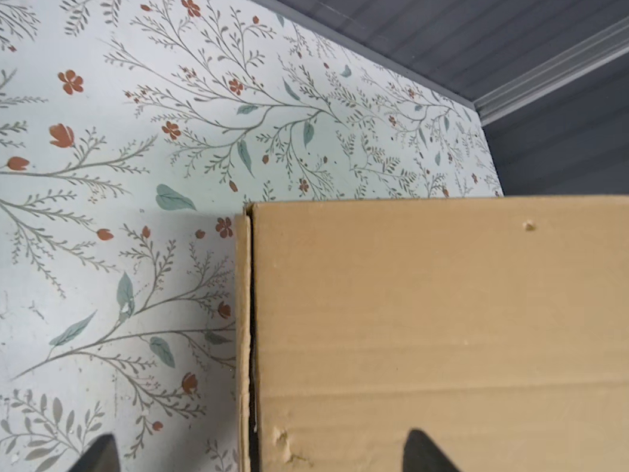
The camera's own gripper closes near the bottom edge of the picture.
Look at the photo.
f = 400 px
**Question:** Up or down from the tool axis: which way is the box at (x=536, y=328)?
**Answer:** down

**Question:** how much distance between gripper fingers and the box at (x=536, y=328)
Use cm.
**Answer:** 17.7

